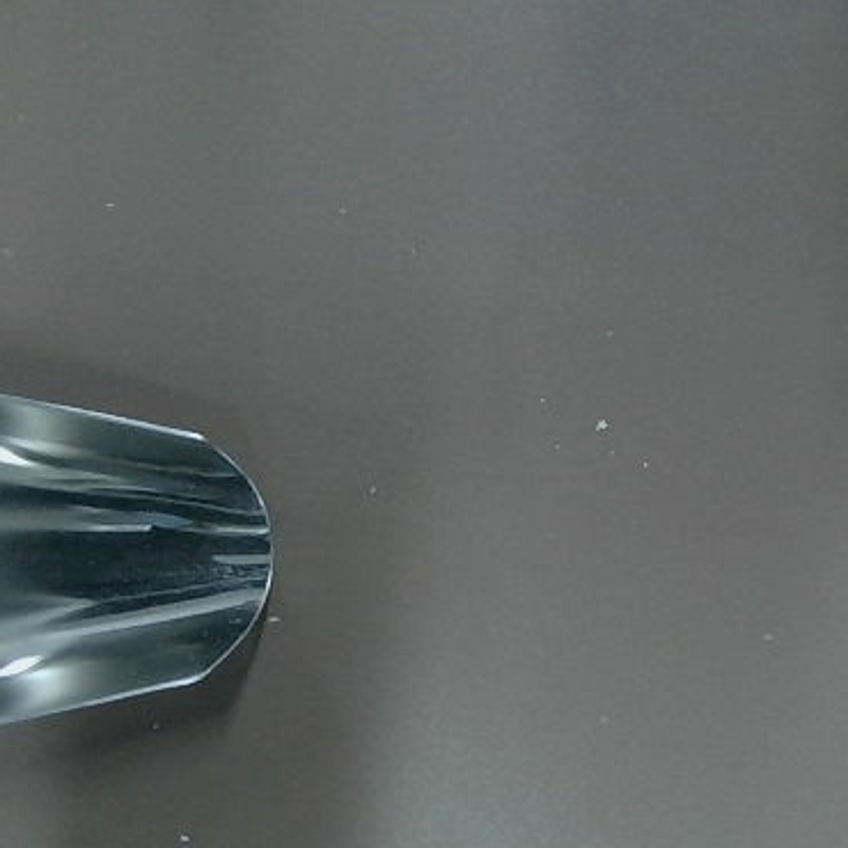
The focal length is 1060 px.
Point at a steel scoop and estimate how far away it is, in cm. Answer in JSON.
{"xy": [24, 560], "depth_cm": 30.7}
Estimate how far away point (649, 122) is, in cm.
31.5
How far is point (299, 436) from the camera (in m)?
0.32
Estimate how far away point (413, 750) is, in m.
0.32
